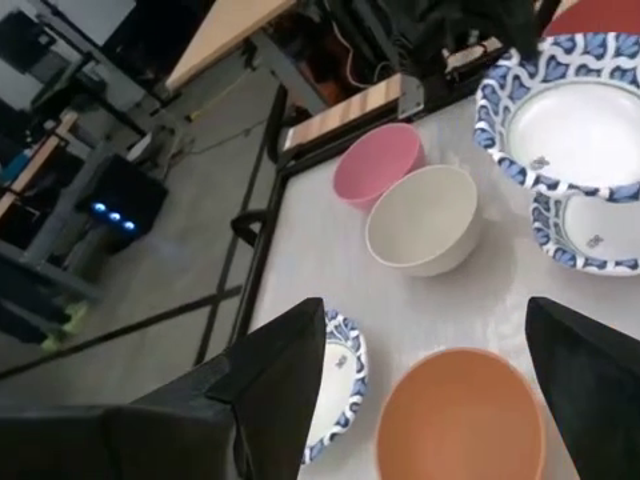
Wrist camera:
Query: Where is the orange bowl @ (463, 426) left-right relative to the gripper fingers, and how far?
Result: Right 63 millimeters
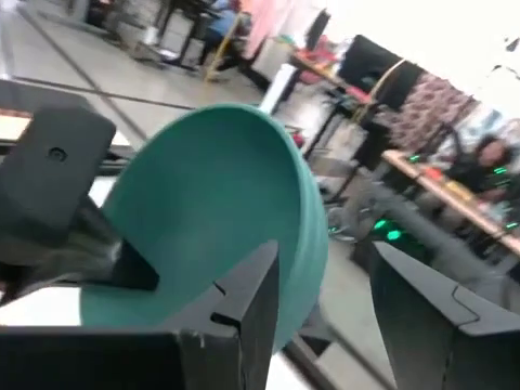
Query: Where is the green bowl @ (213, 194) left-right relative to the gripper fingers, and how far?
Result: Left 63 millimeters
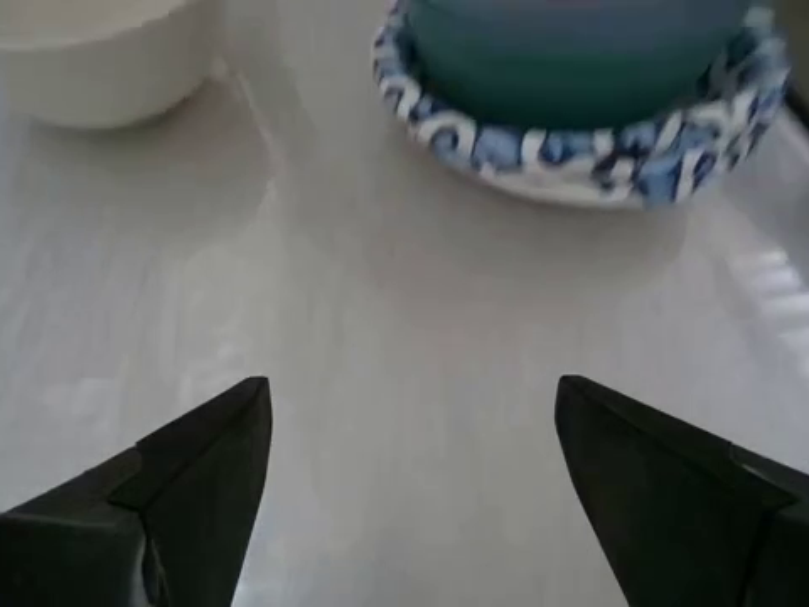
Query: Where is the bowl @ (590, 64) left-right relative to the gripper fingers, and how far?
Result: Right 76 millimeters
